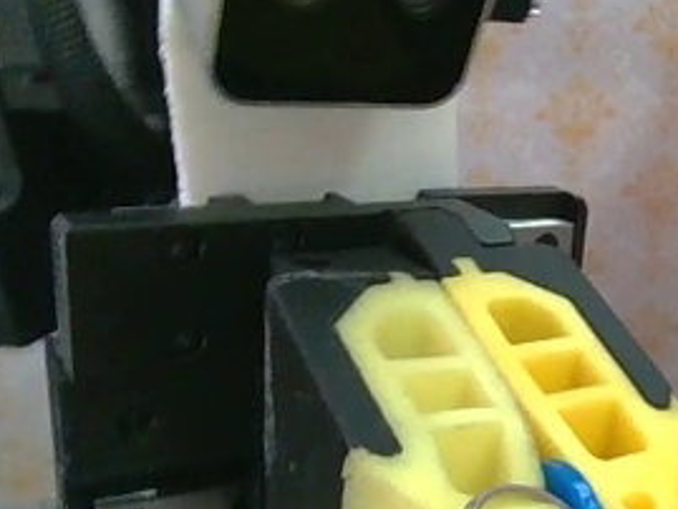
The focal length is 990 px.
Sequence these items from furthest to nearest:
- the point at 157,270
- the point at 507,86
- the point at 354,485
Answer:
the point at 507,86 → the point at 157,270 → the point at 354,485

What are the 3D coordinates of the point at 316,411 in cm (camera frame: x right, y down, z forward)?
(-0.3, 2.1, 13.0)

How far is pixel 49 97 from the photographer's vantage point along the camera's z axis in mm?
252

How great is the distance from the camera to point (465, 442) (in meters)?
0.13

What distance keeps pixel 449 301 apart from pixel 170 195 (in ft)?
0.36

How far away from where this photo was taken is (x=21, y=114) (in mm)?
256

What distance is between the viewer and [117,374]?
16.3cm

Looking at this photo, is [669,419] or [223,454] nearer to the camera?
[669,419]

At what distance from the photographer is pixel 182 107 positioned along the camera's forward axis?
17.3 cm

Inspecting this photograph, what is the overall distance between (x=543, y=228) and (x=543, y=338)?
0.153 feet

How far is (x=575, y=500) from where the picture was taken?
118mm

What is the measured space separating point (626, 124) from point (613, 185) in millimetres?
47

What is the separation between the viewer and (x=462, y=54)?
160mm

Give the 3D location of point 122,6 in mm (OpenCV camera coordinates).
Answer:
(-44, -52, 224)

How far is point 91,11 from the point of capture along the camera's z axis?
22.6cm

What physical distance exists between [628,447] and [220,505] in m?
0.08

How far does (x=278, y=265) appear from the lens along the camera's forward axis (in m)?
0.16

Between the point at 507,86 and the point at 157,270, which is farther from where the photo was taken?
the point at 507,86

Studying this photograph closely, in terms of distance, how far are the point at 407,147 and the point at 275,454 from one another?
0.07m

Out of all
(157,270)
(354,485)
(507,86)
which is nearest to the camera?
(354,485)

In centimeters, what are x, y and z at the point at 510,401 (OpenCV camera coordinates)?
(2.3, 2.0, 13.2)

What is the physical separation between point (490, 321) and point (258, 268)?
0.131 ft

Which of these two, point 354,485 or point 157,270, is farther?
point 157,270
